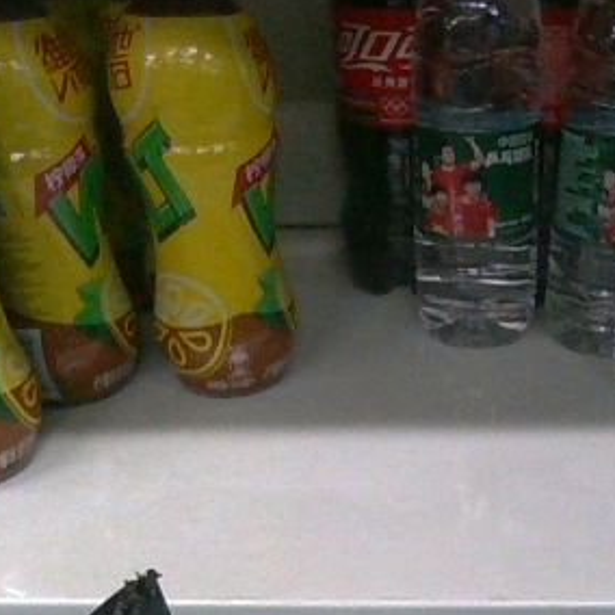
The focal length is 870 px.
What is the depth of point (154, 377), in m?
0.44
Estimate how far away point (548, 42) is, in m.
0.41
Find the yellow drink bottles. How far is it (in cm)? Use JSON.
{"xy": [208, 163], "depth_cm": 35.8}
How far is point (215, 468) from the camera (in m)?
0.37
